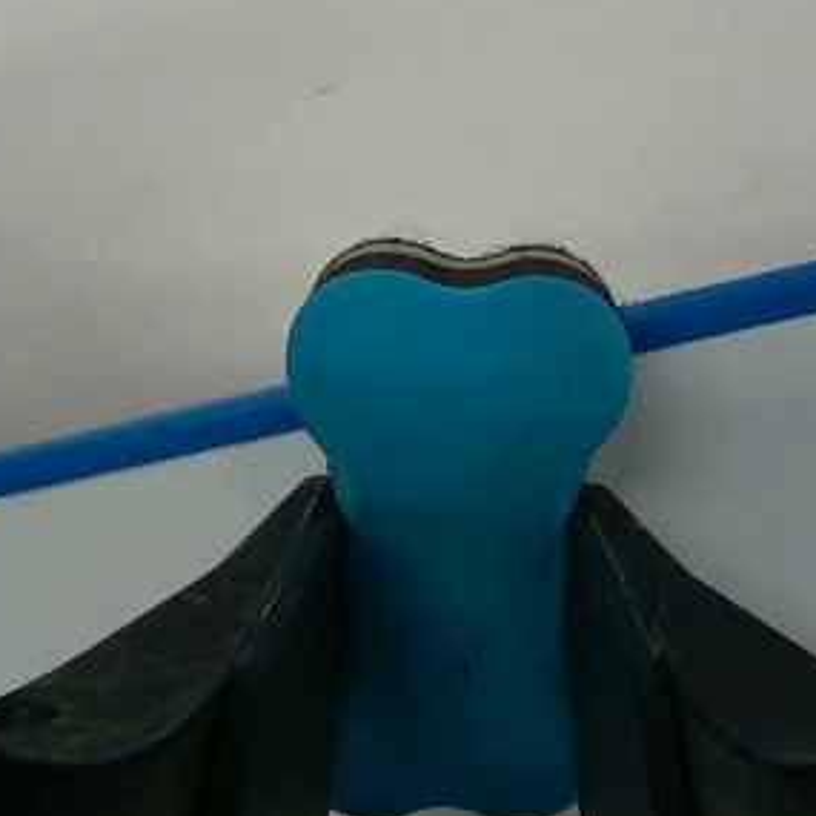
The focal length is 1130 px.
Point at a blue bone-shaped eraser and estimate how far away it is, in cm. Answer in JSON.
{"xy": [459, 387], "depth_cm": 12.4}
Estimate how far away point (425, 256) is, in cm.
12.7
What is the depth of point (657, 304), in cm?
15.0
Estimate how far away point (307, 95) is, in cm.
34.3
